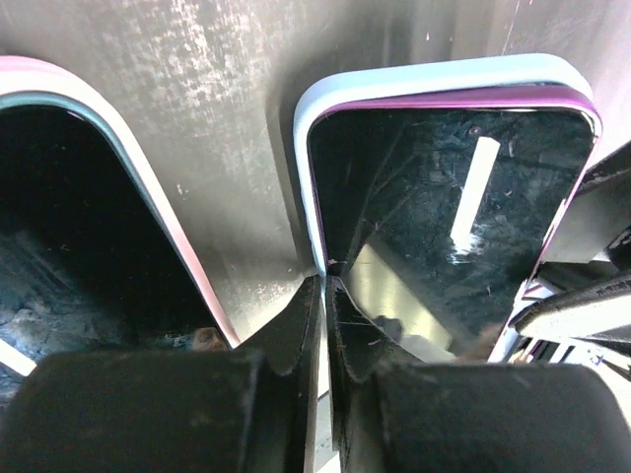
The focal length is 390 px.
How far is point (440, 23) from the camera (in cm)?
12.0
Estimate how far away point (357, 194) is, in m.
0.12
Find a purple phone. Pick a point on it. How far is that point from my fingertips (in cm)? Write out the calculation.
Where the fingertips would meet: pixel (323, 286), depth ≈ 14.9 cm
Purple phone: pixel (444, 187), depth ≈ 11.4 cm
Ahead = object depth - fingertip depth = 11.4 - 14.9 = -3.5 cm
Right of the fingertips ≈ 3.6 cm
Down from the fingertips ≈ -3.4 cm
Total distance = sqrt(ahead^2 + right^2 + down^2) = sqrt((-3.5)^2 + 3.6^2 + (-3.4)^2) = 6.1 cm
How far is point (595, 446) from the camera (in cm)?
2.9
